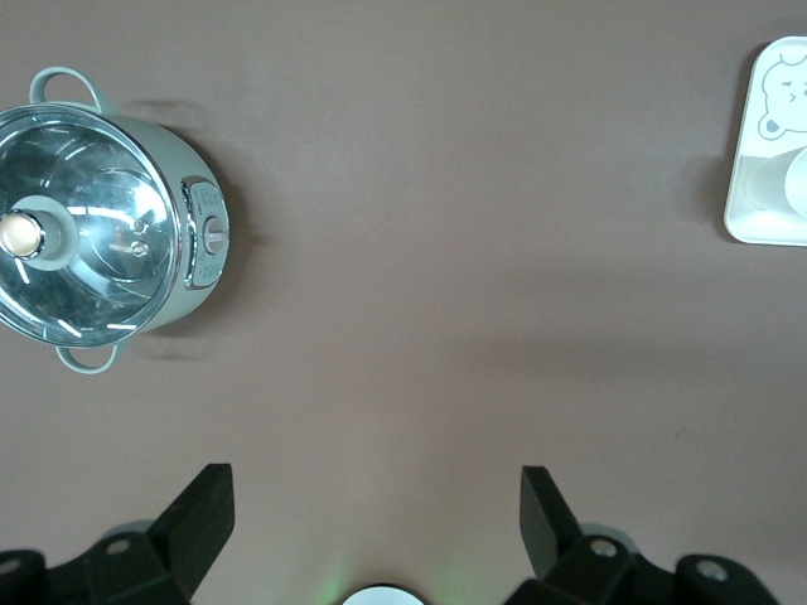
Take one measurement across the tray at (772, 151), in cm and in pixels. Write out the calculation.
Real size ≈ 21.3 cm
Edges: (765, 48), (765, 243)
Apparent size = 243 − 48 = 195 px
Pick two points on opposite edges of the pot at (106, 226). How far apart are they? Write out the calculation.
Real size ≈ 26.4 cm
Edges: (19, 332), (157, 124)
Apparent size = √((157 − 19)² + (332 − 124)²) = 250 px
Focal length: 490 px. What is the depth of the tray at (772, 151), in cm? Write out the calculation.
Depth = focal length × real size ÷ apparent size = 490 × 21.3 ÷ 195 = 53.5 cm
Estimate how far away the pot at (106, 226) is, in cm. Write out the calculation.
Depth = focal length × real size ÷ apparent size = 490 × 26.4 ÷ 250 = 51.7 cm
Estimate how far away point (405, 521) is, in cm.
67.9
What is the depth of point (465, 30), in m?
0.55
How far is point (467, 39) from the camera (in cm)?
54.9
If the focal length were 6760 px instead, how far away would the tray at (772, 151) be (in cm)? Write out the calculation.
Depth = focal length × real size ÷ apparent size = 6760 × 21.3 ÷ 195 = 738.4 cm
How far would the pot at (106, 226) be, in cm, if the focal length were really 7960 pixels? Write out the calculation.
Depth = focal length × real size ÷ apparent size = 7960 × 26.4 ÷ 250 = 840.6 cm
